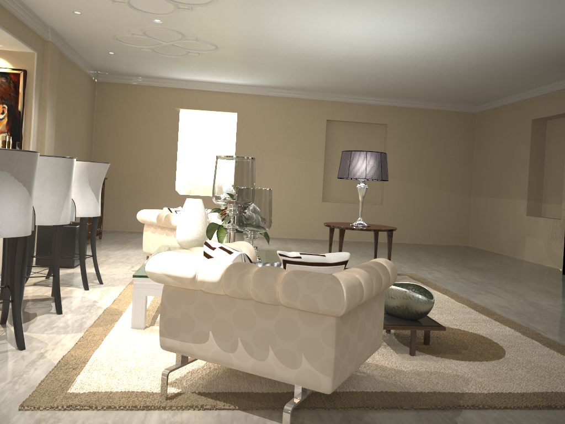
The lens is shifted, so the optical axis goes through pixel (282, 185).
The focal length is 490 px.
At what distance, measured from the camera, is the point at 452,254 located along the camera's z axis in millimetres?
6882

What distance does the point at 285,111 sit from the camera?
782 centimetres

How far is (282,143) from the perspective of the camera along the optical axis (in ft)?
25.7

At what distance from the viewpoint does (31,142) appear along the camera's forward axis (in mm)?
5056

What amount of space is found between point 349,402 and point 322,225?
6.03 meters

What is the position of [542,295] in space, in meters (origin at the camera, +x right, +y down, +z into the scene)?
(2.29, 0.97, 4.31)

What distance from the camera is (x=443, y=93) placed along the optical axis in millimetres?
7355

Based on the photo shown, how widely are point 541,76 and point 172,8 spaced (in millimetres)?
4504

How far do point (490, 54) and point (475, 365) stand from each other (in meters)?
3.88

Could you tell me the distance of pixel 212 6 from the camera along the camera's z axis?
169 inches

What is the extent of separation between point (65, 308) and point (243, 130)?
5026 mm

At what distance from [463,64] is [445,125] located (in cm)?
259

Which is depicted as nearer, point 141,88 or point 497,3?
point 497,3

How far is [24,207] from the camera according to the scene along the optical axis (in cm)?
233

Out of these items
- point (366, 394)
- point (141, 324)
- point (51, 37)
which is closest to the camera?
point (366, 394)

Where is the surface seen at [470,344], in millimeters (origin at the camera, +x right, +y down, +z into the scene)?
(1050, 885, 2731)

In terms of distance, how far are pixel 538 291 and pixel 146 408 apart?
3927mm

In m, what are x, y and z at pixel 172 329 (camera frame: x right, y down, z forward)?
(-0.43, 0.56, 1.92)

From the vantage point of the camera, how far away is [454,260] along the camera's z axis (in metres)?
6.31

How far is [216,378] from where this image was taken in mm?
2058

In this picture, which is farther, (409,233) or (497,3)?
(409,233)

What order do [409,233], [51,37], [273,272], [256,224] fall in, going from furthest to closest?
[409,233] → [51,37] → [256,224] → [273,272]

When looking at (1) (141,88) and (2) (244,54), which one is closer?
(2) (244,54)
